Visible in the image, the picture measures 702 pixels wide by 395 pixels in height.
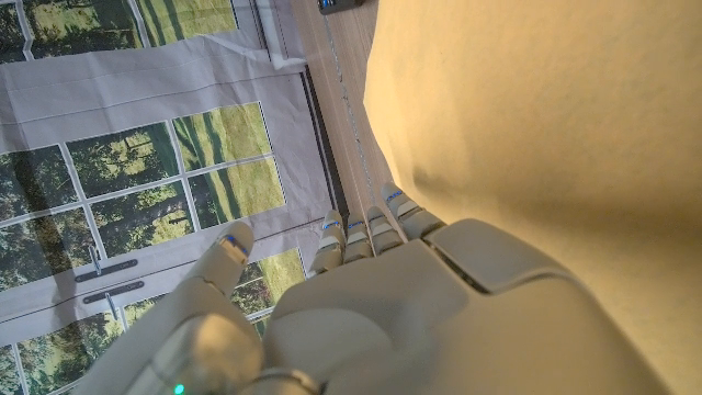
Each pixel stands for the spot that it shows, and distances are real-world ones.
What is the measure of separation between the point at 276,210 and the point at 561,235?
1.778 ft

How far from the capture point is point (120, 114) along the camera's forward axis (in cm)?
50.8

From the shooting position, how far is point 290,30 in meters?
0.581

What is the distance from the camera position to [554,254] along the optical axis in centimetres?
10.7

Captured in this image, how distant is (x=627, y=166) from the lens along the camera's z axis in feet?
0.246

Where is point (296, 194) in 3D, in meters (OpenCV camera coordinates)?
(-0.118, -0.018, 0.596)

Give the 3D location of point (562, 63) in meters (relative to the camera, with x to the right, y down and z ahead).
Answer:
(0.074, -0.044, 0.083)

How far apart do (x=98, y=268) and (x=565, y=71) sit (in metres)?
0.750

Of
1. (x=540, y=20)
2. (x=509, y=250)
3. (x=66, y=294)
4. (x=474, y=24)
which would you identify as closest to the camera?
(x=509, y=250)

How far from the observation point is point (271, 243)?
0.575 m

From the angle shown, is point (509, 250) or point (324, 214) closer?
point (509, 250)

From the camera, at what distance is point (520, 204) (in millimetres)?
117

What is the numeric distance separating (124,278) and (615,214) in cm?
72.4

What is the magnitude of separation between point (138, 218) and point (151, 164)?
0.111m

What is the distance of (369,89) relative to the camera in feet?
0.834

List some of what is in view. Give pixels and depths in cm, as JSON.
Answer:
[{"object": "envelope", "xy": [548, 121], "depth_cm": 9.3}]

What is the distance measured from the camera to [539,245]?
0.371 ft

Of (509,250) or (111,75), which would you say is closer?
(509,250)
